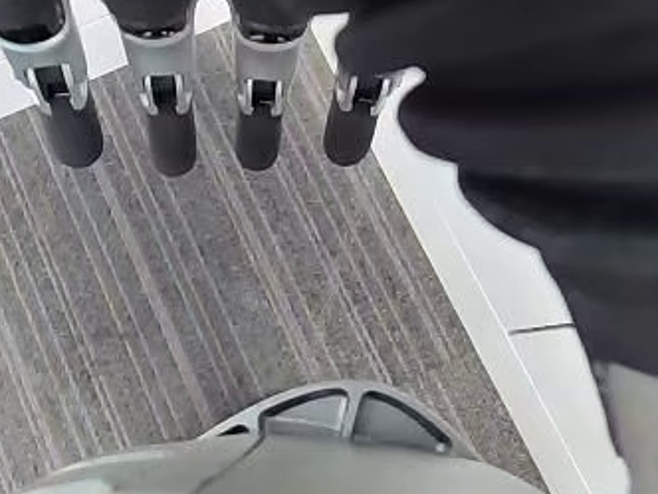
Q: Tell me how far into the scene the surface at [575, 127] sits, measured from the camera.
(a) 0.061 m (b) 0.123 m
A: a
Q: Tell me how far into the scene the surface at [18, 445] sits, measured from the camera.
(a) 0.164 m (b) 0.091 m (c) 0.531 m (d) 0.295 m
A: c
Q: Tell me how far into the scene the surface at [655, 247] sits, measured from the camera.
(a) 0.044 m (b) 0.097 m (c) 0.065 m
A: c
